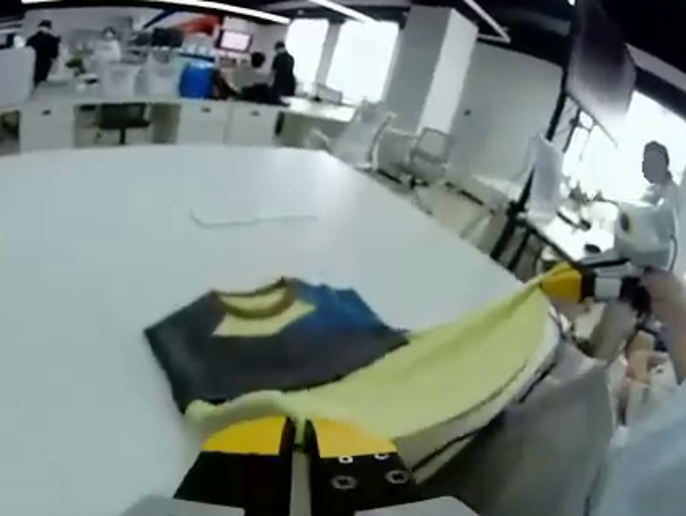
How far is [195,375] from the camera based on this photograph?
0.331 meters

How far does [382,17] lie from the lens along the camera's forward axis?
16.164 ft

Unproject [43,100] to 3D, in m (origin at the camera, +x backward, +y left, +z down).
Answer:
(-1.480, 1.972, -1.126)

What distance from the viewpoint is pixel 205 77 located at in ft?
7.133

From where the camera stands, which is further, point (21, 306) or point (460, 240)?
point (460, 240)

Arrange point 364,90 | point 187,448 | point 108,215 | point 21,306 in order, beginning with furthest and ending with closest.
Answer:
1. point 364,90
2. point 108,215
3. point 21,306
4. point 187,448

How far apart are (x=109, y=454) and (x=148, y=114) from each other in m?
3.377

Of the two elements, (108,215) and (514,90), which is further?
(514,90)

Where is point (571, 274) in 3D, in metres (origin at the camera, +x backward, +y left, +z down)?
(-0.325, -0.259, 0.015)

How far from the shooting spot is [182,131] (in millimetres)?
2183

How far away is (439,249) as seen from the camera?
0.889 m

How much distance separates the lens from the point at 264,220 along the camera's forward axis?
2.405 ft

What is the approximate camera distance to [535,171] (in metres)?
0.905

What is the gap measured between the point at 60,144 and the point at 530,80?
5480 millimetres

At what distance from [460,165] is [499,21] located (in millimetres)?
2363

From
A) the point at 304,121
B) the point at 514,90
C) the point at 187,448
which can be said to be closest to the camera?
the point at 187,448

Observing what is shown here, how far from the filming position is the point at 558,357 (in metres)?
0.638

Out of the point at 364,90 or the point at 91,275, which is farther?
the point at 364,90

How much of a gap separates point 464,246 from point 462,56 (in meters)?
4.327

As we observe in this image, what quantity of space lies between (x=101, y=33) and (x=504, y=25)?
6383 mm

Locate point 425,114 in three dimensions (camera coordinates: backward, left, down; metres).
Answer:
(-4.205, -1.127, -1.877)

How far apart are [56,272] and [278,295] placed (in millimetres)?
358

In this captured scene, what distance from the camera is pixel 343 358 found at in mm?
418
